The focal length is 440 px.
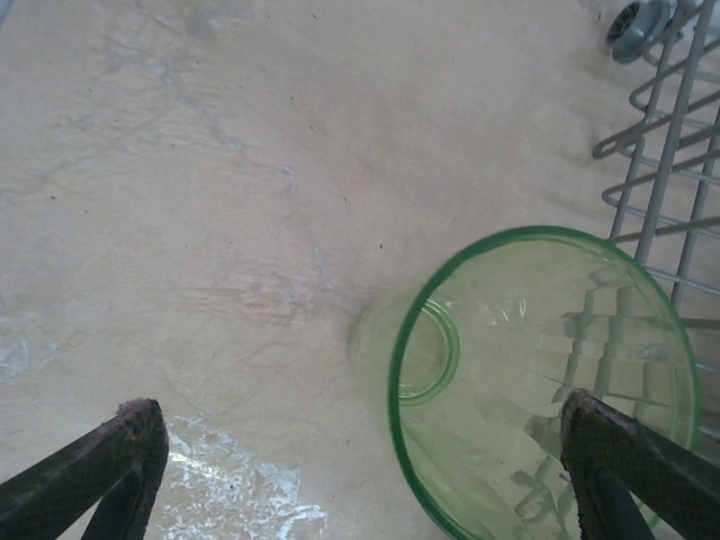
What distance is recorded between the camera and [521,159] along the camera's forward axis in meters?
0.265

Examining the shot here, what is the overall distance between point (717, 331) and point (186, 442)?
0.308 metres

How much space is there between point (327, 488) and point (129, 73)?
245 millimetres

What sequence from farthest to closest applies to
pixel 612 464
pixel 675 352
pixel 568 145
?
1. pixel 568 145
2. pixel 675 352
3. pixel 612 464

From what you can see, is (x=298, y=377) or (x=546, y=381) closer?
(x=298, y=377)

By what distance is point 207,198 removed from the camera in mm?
234

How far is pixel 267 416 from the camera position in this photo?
228 mm

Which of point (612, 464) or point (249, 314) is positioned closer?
point (612, 464)

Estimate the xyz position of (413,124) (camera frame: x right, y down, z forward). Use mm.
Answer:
(34, -84, 257)

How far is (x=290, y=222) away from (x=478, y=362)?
132 millimetres

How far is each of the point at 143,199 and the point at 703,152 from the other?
339 millimetres

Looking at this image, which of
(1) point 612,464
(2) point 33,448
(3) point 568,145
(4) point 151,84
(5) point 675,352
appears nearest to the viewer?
(1) point 612,464

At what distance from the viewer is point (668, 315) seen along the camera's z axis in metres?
0.112

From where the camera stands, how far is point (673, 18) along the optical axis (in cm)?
24.5

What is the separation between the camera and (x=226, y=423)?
224 millimetres

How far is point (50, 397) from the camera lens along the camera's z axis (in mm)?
213

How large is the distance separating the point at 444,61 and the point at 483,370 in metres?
0.185

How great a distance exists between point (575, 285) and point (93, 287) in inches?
8.58

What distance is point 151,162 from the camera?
23.1cm

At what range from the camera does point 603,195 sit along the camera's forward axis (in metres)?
0.269

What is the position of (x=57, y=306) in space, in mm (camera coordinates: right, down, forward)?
(-149, 20, 217)

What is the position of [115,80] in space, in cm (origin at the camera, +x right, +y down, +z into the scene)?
(-12.9, -10.0, 23.3)

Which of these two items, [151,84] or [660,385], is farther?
[151,84]
